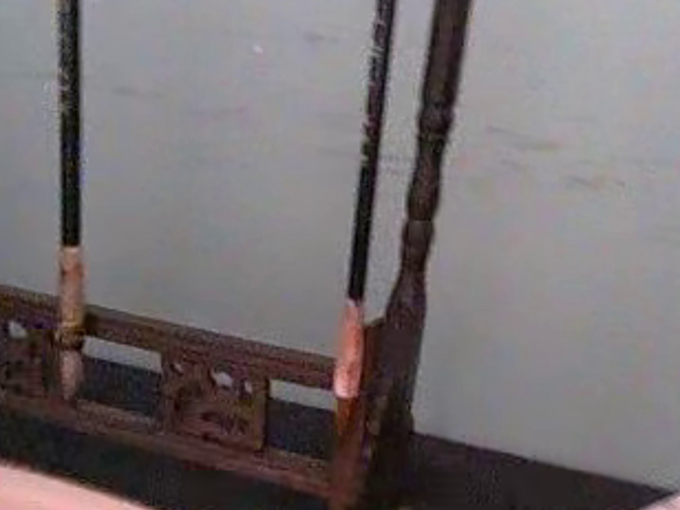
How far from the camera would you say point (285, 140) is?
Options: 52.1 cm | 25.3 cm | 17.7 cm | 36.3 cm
52.1 cm
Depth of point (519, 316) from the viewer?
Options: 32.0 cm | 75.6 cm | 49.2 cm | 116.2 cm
49.2 cm
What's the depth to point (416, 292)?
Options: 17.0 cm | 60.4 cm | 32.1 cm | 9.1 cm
32.1 cm
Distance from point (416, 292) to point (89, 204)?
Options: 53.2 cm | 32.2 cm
32.2 cm
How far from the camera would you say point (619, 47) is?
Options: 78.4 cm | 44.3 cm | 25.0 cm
44.3 cm
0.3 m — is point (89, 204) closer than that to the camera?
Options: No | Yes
No
